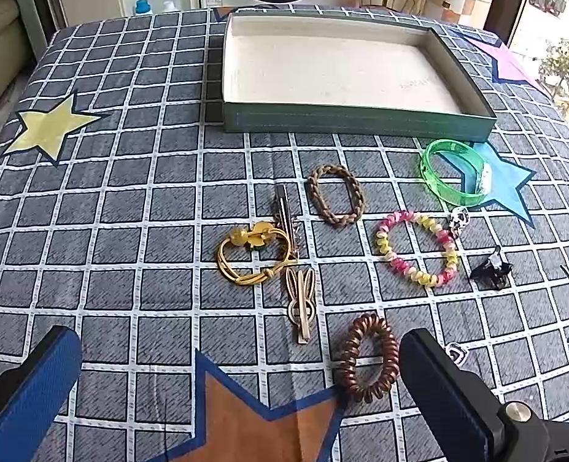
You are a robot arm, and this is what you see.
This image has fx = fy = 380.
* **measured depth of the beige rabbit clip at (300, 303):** 0.257 m
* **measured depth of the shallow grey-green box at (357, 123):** 0.350 m
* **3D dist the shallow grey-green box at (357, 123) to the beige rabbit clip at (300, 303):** 0.189 m
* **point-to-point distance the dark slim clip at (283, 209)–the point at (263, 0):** 1.325 m
